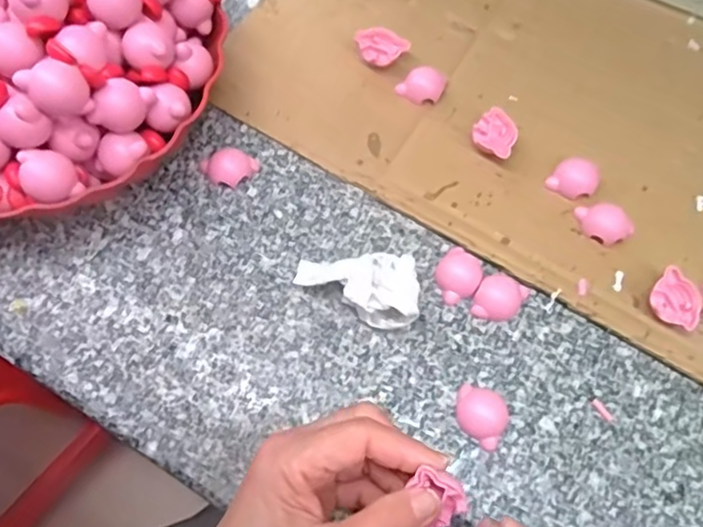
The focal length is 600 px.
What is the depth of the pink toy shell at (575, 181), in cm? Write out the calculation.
Endpoints: (544, 180), (600, 180)
Physical size ≈ 3.6 cm
Size in pixels = 600 − 544 = 56 px
Distance = focal length × physical size ÷ size in pixels = 600 × 3.6 ÷ 56 = 38.6 cm
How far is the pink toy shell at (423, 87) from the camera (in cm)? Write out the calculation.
Endpoints: (406, 76), (441, 94)
Physical size ≈ 2.8 cm
Size in pixels = √((441 − 406)² + (94 − 76)²) = 39 px
Distance = focal length × physical size ÷ size in pixels = 600 × 2.8 ÷ 39 = 43.1 cm
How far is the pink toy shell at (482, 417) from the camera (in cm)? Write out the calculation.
Endpoints: (484, 388), (485, 450)
Physical size ≈ 3.6 cm
Size in pixels = √((485 − 484)² + (450 − 388)²) = 62 px
Distance = focal length × physical size ÷ size in pixels = 600 × 3.6 ÷ 62 = 34.8 cm
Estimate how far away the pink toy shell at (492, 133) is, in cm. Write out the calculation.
Endpoints: (503, 110), (484, 152)
Physical size ≈ 3.1 cm
Size in pixels = √((503 − 484)² + (152 − 110)²) = 46 px
Distance = focal length × physical size ÷ size in pixels = 600 × 3.1 ÷ 46 = 40.4 cm
